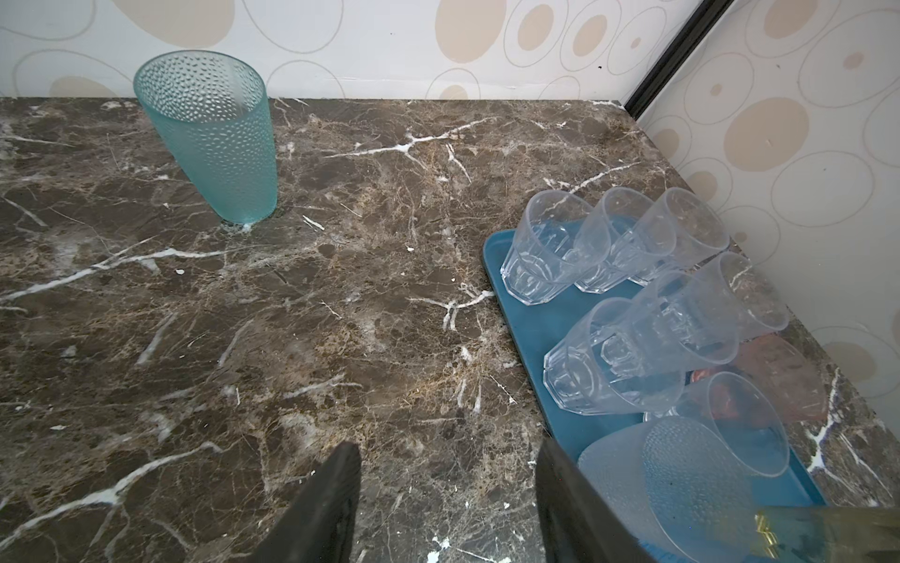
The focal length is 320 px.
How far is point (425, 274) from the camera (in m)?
0.34
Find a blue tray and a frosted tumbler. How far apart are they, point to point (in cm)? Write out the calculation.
Blue tray: pixel (539, 323), depth ~ 34.1 cm
Frosted tumbler: pixel (201, 92), depth ~ 25.2 cm
Gap across the image ~ 34.9 cm
Depth gap = 34.1 - 25.2 = 8.9 cm
Straight-line distance = sqrt(gap across the image**2 + depth gap**2) = sqrt(34.9**2 + 8.9**2) = 36.0 cm
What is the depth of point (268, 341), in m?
0.27
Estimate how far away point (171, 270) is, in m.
0.27
